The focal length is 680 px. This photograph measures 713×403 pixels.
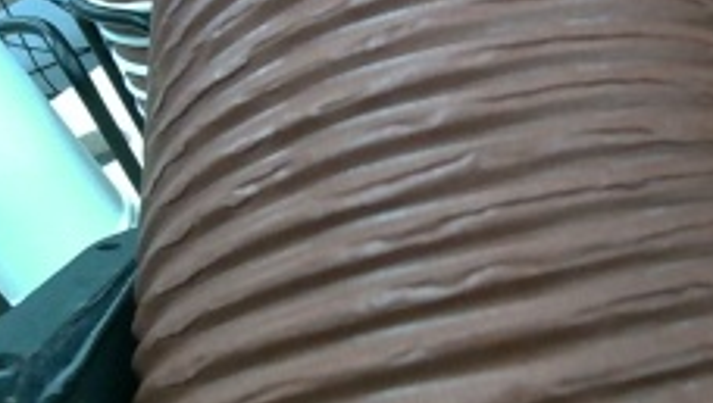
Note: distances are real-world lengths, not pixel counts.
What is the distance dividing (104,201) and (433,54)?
0.240 m

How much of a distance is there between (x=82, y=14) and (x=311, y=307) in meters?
0.256

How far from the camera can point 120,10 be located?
264mm

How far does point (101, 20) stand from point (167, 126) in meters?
0.221

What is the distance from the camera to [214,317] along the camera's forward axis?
0.057 metres

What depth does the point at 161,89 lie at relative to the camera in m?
0.071

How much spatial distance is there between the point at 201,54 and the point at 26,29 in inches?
8.96

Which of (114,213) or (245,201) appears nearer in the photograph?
(245,201)

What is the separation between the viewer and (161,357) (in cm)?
6.4

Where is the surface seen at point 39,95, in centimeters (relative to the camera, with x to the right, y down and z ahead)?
(-11.0, -3.7, 25.0)

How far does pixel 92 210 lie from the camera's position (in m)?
0.265

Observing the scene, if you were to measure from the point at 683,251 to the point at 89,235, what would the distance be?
0.247 m

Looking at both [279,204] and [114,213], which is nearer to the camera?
[279,204]

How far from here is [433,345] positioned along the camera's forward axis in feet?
0.158

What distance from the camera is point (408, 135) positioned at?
52mm

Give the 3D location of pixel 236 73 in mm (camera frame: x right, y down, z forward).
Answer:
(-10, -11, 61)

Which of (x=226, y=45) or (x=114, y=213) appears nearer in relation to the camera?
(x=226, y=45)

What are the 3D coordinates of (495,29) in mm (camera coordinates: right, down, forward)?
(11, -14, 55)

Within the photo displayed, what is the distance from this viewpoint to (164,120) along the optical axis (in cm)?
6.9

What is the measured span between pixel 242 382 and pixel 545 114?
0.104 feet

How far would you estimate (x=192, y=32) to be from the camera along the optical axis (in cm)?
6.7
